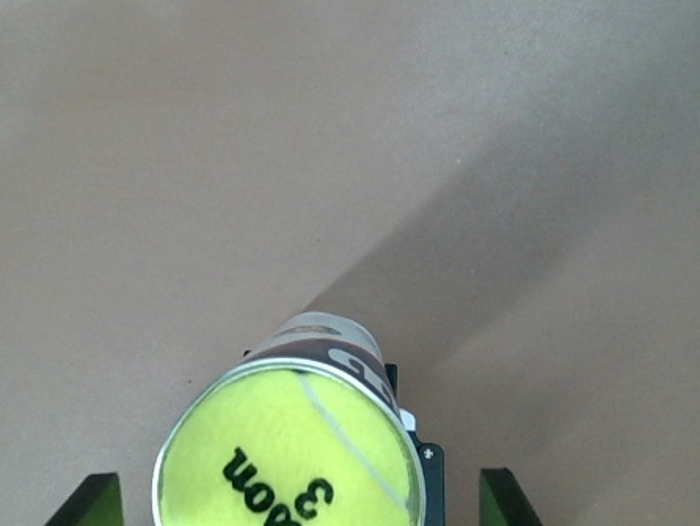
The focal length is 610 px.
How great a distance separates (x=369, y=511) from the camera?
159 mm

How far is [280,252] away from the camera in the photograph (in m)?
0.377

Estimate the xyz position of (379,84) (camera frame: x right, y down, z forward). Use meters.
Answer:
(0.018, -0.109, 0.370)

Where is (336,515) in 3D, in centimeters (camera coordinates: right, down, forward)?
(-0.4, 6.6, 15.9)

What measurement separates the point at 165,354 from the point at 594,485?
0.916ft

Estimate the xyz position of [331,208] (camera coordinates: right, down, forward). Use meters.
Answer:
(-0.011, -0.034, 0.375)

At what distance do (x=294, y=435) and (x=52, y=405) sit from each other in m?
0.294

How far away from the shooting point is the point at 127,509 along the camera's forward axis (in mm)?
390

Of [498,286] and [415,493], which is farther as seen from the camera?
[498,286]

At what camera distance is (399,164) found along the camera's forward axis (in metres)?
0.372

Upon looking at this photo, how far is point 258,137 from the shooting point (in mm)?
375

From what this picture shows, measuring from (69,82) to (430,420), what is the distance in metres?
0.310

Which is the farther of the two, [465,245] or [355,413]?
[465,245]

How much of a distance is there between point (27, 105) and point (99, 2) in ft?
0.262

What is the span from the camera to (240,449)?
0.160m

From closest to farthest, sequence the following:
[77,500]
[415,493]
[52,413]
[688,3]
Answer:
1. [77,500]
2. [415,493]
3. [688,3]
4. [52,413]

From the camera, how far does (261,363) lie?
161 millimetres

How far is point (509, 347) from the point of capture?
37.3cm

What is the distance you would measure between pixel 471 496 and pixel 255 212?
0.729ft

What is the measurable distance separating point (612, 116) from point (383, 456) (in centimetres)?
28.7

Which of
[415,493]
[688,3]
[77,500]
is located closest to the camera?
[77,500]

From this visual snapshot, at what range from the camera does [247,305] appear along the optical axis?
1.246 feet

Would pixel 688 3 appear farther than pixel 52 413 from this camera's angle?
No
